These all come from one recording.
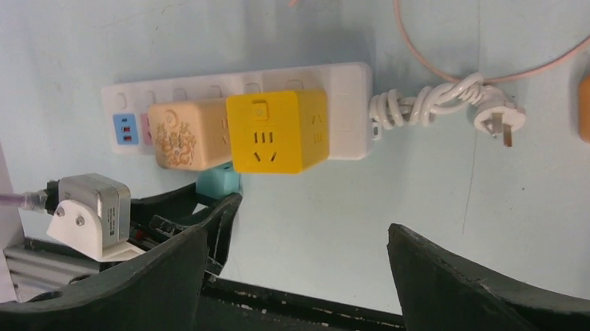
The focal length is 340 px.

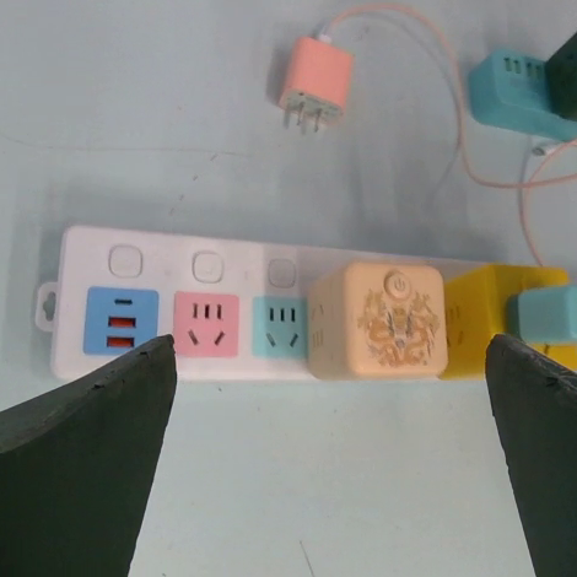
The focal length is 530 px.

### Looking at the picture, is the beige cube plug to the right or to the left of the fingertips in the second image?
Right.

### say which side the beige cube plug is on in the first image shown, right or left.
Left.

